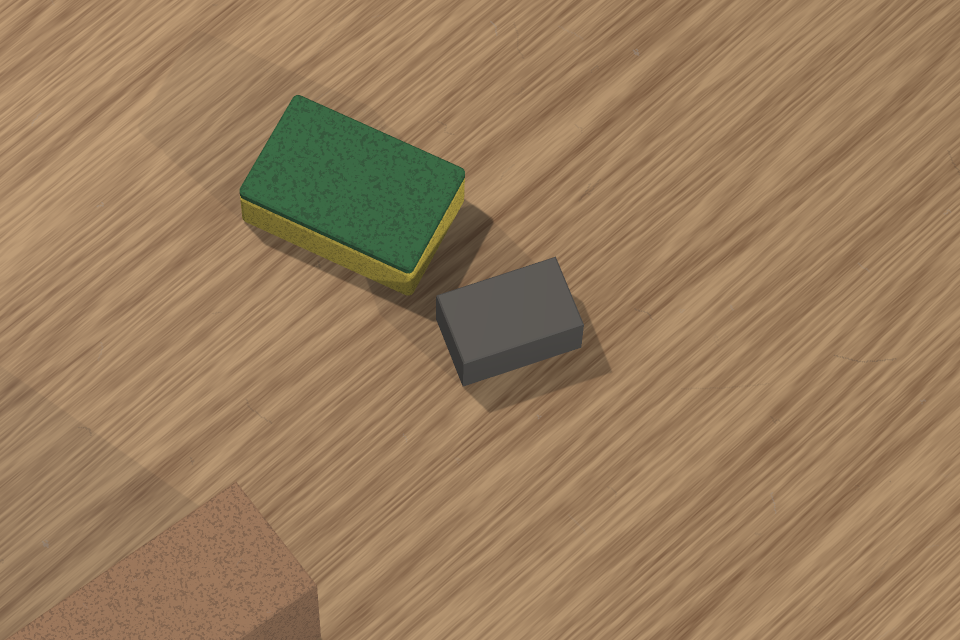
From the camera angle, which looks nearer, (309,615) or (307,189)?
(309,615)

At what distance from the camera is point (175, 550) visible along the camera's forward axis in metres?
1.409

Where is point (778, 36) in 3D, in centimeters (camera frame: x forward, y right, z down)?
(159.6, 14.4, -13.7)

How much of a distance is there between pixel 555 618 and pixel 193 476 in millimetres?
177

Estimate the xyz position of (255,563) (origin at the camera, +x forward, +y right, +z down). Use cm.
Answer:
(140.7, -9.6, 10.4)

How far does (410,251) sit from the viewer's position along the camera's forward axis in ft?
4.957

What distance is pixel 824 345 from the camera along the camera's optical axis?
153.0 centimetres

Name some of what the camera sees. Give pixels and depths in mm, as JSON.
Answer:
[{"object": "sponge", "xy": [352, 194], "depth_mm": 1522}]

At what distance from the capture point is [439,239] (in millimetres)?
1538

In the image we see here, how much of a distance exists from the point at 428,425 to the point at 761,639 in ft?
0.592

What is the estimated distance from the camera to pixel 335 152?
1531mm

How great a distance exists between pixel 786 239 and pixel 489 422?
0.168m

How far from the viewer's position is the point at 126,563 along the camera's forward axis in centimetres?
140.6

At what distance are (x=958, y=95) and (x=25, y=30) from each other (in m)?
0.449

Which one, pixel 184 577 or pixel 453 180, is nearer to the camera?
pixel 184 577

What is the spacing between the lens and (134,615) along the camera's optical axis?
1.397 meters

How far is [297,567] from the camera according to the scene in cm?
140.7
